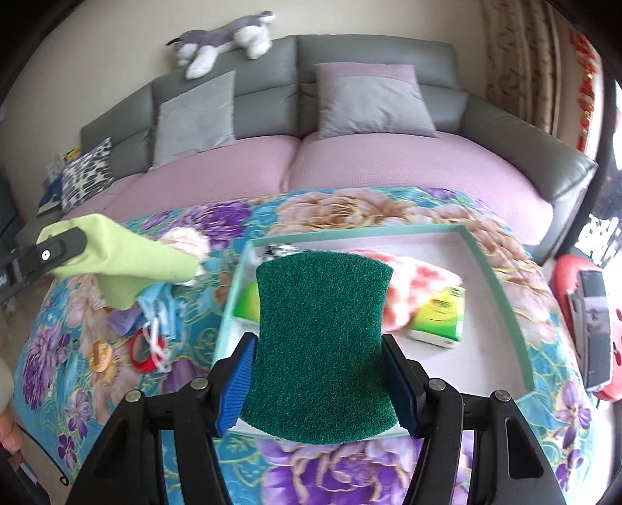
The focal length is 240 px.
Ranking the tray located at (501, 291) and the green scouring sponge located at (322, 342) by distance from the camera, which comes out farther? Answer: The tray is the farther one.
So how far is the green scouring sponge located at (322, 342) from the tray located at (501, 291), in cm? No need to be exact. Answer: It's about 22cm.
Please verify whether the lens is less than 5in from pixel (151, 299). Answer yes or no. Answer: No.
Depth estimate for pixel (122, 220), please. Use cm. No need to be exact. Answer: About 51cm from the camera.
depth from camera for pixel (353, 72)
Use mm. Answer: 629mm.
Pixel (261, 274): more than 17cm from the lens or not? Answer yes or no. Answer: No.
